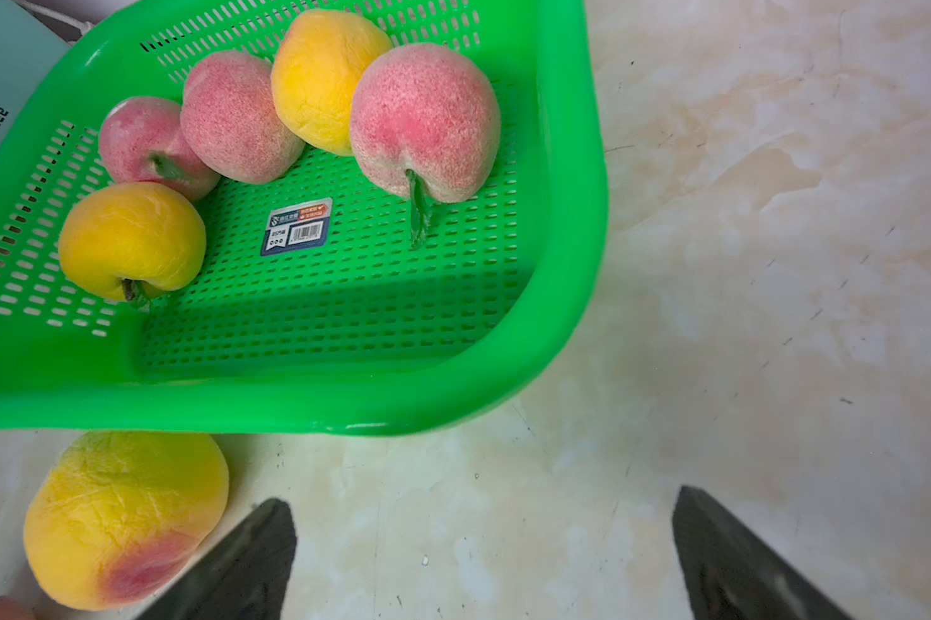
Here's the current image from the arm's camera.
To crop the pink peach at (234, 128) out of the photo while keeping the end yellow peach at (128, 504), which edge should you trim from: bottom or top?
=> Top
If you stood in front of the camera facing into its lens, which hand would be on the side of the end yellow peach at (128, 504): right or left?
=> Right
